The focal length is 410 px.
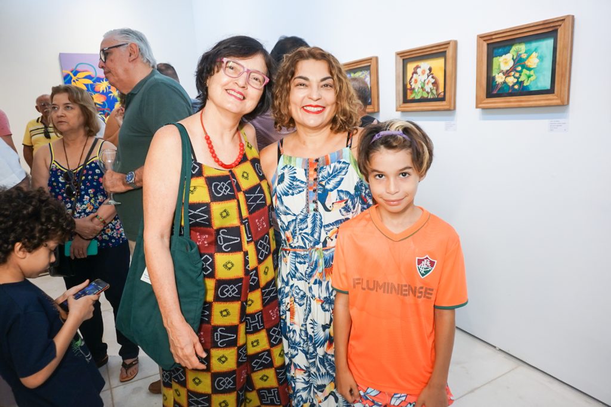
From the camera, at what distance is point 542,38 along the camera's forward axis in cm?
216

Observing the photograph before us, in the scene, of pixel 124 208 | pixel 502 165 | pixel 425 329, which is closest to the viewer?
pixel 425 329

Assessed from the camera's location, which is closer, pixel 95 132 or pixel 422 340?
pixel 422 340

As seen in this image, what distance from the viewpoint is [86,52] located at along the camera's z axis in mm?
5379

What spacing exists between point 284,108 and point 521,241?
1774mm

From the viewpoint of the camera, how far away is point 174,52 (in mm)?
6078

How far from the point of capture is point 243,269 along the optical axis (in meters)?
1.44

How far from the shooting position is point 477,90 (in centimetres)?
255

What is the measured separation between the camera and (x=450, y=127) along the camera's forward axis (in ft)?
9.31

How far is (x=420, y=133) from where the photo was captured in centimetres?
136

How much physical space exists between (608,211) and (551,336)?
0.85 meters

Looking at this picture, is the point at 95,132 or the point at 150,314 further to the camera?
the point at 95,132

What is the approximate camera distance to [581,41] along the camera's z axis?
2.04 meters

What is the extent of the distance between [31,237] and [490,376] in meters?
2.62

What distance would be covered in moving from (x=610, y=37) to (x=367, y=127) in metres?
1.42

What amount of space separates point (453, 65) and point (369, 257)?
1871 mm

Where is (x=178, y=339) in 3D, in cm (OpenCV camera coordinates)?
(-42, 45, 135)

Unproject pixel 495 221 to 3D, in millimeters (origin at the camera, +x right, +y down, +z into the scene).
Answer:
(1234, 120, 2637)

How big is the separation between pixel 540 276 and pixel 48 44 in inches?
234

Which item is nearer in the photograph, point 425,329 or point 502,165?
point 425,329

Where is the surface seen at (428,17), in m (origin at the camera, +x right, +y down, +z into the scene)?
(0.85, -1.29, 2.80)

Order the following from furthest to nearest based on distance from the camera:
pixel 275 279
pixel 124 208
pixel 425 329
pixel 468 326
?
1. pixel 468 326
2. pixel 124 208
3. pixel 275 279
4. pixel 425 329

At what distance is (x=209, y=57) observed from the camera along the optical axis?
1455 mm
